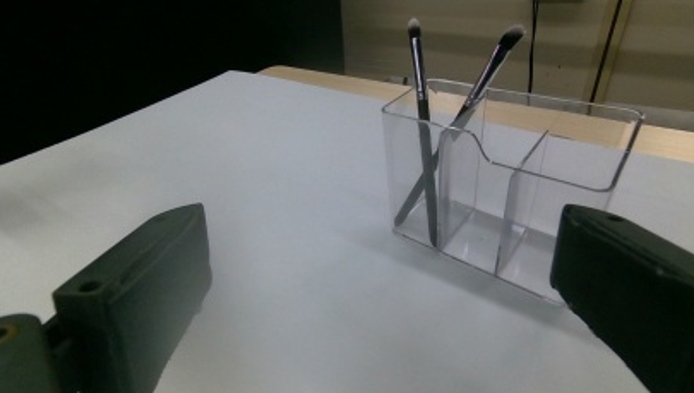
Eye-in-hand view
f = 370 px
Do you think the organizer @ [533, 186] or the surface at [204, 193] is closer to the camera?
The closer one is the organizer @ [533, 186].
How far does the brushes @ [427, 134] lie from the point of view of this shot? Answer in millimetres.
Its depth is about 215 mm.
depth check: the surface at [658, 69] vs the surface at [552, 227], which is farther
The surface at [658, 69] is the more distant one.
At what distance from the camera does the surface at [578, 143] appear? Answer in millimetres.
Approximately 212 mm.
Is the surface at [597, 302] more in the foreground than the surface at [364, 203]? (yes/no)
Yes
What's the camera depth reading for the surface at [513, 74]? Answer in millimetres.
The surface at [513, 74] sits about 1400 mm away.
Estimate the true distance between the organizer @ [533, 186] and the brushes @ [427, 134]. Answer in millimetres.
63 mm or so.
